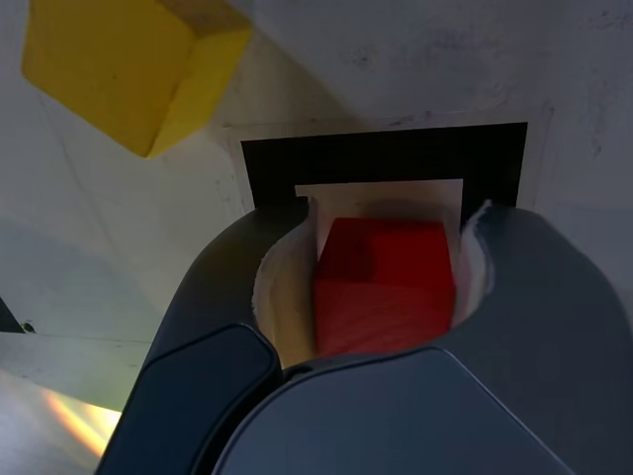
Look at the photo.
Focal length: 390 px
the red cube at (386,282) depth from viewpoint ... 4 inches
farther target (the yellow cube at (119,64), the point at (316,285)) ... the point at (316,285)
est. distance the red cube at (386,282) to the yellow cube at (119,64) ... 4 inches
